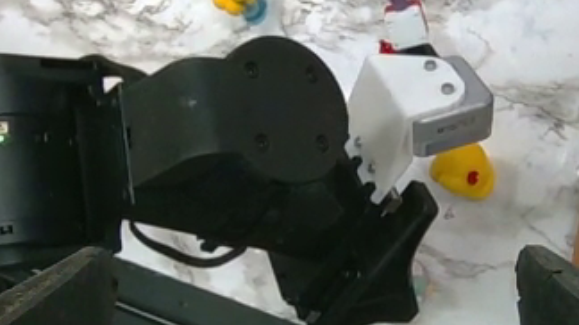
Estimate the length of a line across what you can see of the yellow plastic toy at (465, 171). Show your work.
True size ≈ 4.1 cm
Edges: (431, 171), (494, 171)
Size in pixels = 494 - 431 = 63 px
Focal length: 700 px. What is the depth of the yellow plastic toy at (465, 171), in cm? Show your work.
Distance from the camera = focal length · true size / size in pixels = 700 · 4.1 / 63 = 45.6 cm
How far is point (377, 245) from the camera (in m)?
0.358
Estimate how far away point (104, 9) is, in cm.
59.7
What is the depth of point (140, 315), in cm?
55.9
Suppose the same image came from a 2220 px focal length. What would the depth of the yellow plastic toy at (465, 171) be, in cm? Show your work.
Distance from the camera = focal length · true size / size in pixels = 2220 · 4.1 / 63 = 144.5 cm
